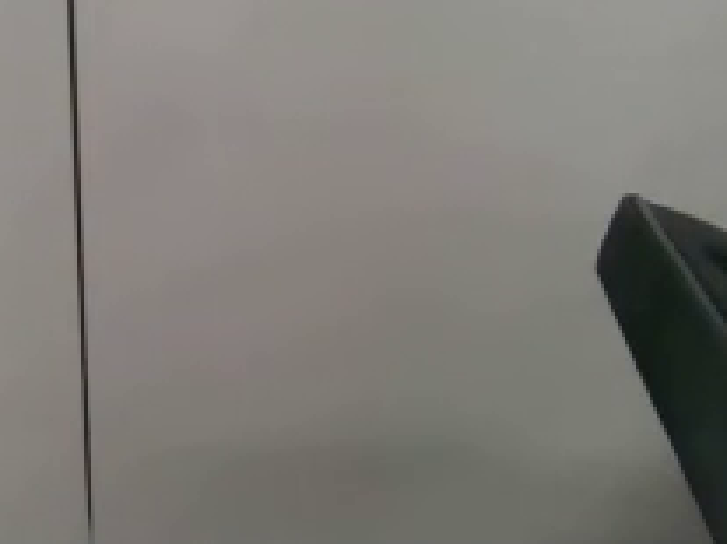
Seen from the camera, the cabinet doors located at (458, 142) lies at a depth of 46 centimeters.
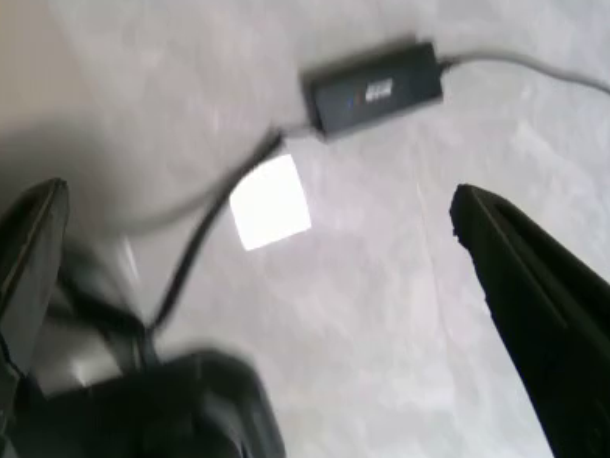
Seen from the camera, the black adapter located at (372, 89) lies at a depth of 78 centimeters.
